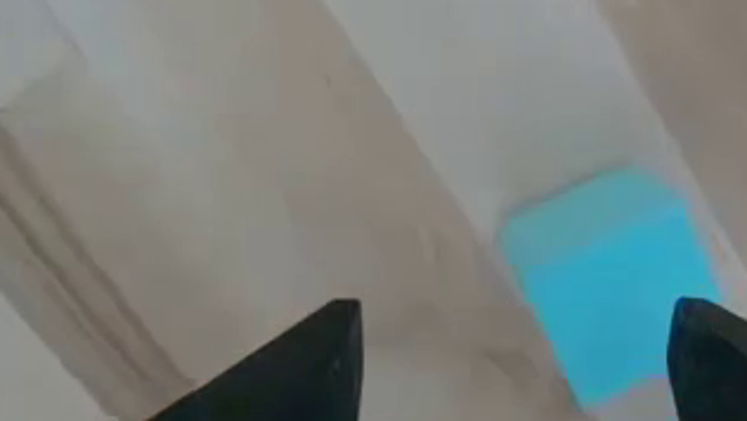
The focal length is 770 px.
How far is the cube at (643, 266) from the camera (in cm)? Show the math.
Actual size: about 3.4 cm
Opposite edges: (540, 319), (702, 237)
Size in pixels = sqrt((702 - 540)^2 + (319 - 237)^2) = 182 px
Depth = focal length * actual size / size in pixels = 770 * 3.4 / 182 = 14.4 cm
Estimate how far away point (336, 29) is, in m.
0.145
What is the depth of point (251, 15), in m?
0.144
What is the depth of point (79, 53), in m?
0.143
